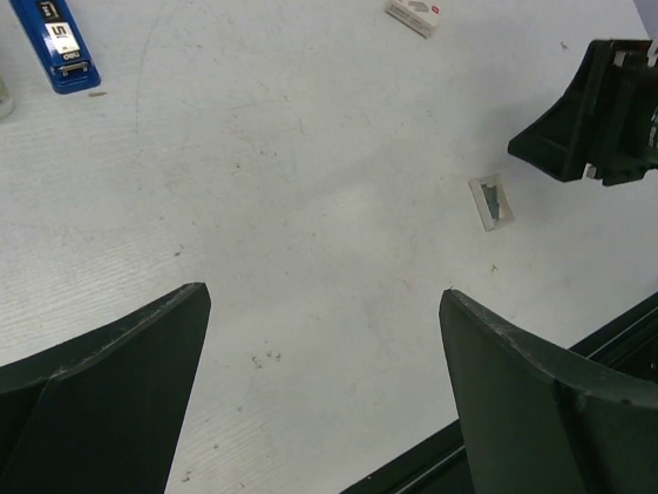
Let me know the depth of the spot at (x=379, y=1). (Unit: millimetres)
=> It's roughly 455 millimetres from the lens.
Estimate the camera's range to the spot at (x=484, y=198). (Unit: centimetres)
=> Roughly 45.6 centimetres.
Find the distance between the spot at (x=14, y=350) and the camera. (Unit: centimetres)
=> It's 29.2 centimetres away.
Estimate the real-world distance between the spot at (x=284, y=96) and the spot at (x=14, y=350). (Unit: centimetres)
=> About 27.2 centimetres apart.
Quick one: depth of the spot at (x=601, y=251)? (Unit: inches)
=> Approximately 20.0 inches.
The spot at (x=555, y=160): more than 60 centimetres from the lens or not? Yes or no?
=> no
